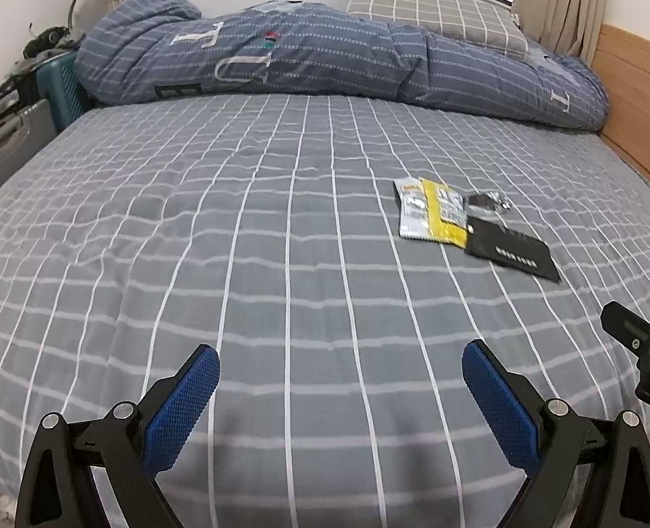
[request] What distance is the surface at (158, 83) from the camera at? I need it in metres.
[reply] Around 0.65 m
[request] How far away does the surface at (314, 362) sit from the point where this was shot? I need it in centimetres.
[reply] Around 20 cm
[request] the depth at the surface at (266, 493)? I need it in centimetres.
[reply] Around 13 cm
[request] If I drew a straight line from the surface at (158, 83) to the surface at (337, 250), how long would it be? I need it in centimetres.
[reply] Around 79 cm
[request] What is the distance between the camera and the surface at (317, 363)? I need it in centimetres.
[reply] Around 20 cm
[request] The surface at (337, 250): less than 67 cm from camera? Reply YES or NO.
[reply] YES
